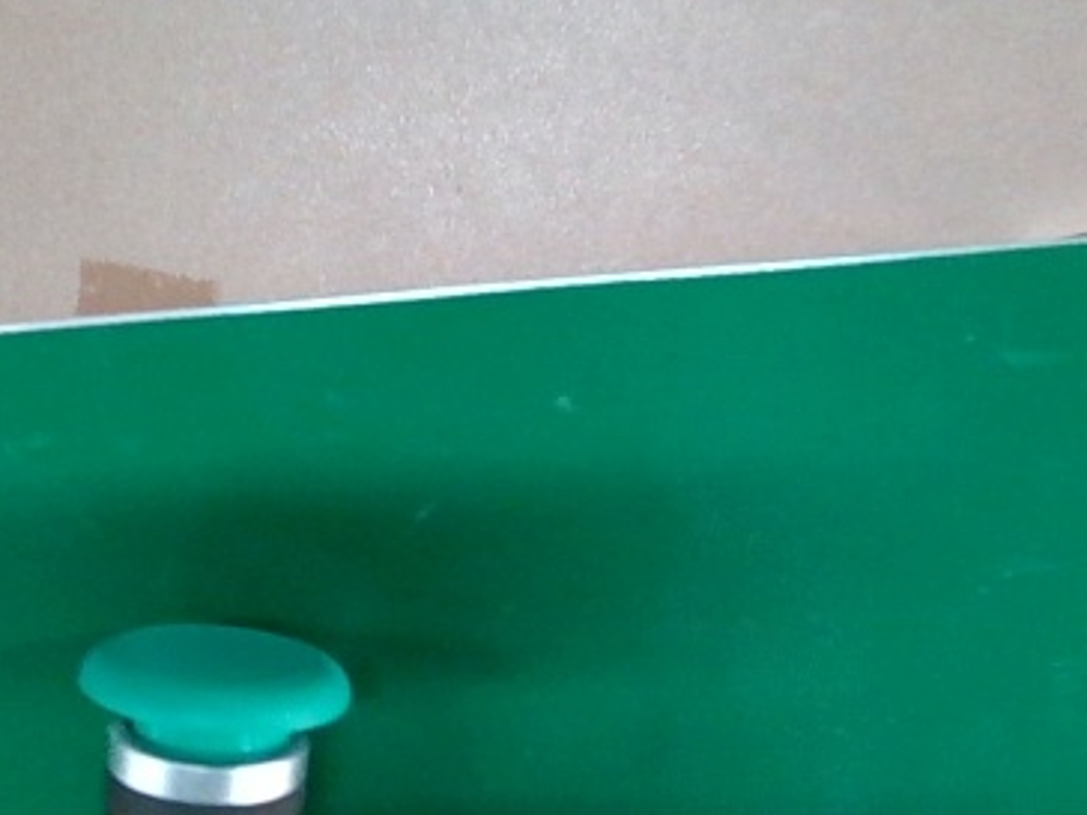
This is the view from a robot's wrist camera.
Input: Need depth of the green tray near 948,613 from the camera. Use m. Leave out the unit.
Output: 0.19
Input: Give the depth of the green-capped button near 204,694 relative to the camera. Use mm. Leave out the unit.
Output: 170
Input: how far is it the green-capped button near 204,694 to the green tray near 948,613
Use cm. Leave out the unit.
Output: 12
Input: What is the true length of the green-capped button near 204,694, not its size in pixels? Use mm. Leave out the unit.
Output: 39
